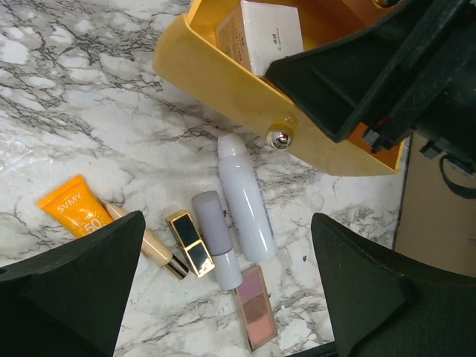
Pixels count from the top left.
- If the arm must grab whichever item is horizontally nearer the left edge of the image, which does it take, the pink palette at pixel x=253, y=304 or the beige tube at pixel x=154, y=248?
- The beige tube
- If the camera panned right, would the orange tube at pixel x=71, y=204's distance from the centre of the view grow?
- Yes
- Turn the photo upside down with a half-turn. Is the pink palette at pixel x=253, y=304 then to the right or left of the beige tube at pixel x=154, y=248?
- Left
